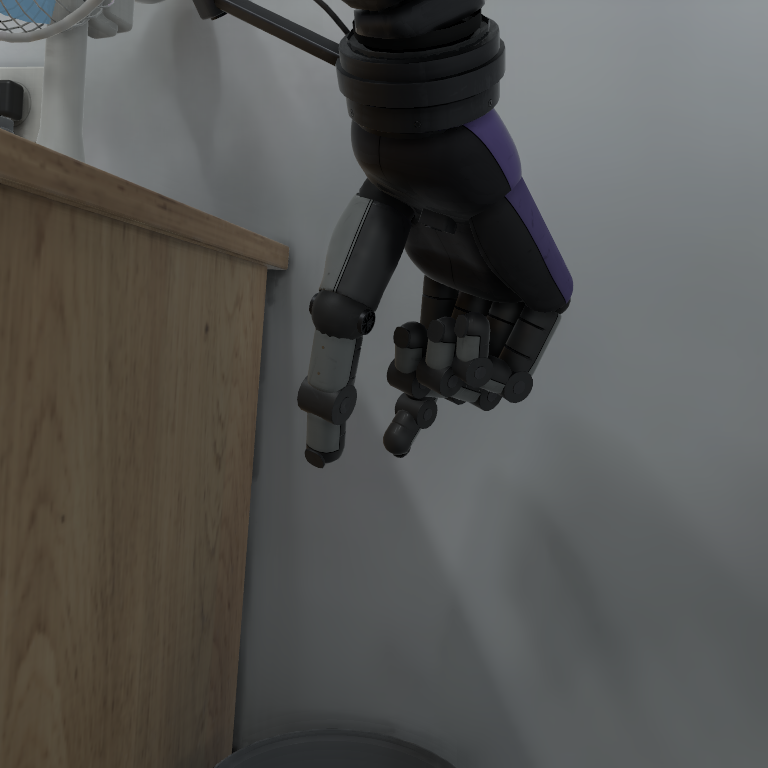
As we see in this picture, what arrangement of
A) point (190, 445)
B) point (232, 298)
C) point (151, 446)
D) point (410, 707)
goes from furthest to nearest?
point (410, 707) → point (232, 298) → point (190, 445) → point (151, 446)

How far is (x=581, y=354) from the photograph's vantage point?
68.1 centimetres

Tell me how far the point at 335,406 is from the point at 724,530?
0.400 metres

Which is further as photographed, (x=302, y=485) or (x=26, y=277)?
(x=302, y=485)

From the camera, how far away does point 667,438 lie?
0.666 meters

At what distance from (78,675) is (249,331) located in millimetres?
330

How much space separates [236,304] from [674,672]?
52.5cm

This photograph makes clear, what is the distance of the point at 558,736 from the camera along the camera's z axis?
27.48 inches

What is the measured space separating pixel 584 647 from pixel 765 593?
168mm

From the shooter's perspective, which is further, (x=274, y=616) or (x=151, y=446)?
(x=274, y=616)

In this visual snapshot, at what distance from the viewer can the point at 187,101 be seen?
0.770 metres

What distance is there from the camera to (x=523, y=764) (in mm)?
707

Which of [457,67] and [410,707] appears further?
[410,707]

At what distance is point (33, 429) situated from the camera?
42.0cm

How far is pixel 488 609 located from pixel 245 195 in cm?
48.6

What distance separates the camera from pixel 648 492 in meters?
0.671

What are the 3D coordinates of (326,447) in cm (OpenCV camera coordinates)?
(-4.0, 4.4, 50.0)

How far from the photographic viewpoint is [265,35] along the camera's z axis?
0.747 meters

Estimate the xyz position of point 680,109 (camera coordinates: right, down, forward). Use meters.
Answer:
(0.266, -0.247, 0.654)

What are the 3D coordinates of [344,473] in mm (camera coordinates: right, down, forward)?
(-40, 91, 742)

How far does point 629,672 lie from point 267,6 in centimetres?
74.6

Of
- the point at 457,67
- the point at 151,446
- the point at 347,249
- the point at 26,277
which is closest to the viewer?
the point at 457,67

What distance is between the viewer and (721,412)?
654 millimetres
